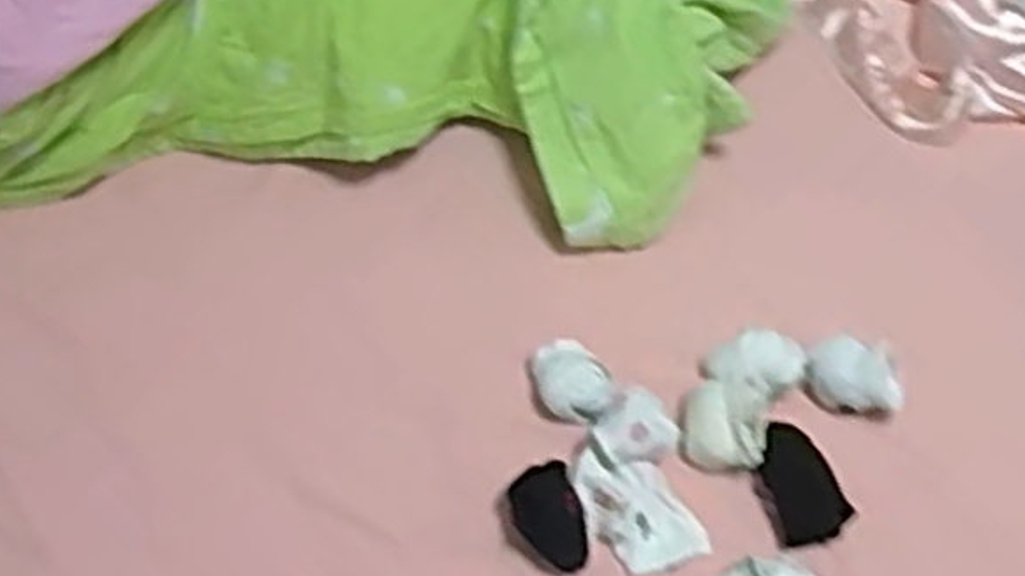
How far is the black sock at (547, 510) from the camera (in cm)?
88.7
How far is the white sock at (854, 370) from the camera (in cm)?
94.7
